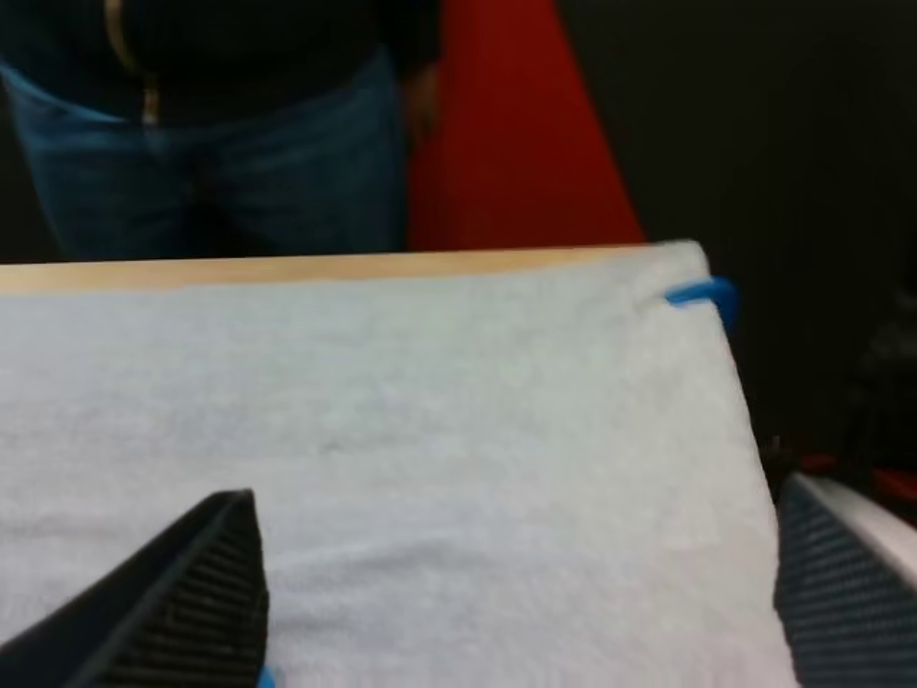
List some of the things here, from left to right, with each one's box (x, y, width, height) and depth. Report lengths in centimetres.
white cloth: [0, 245, 795, 443], 57.8 cm
blue clip: [665, 277, 73, 56], 69.3 cm

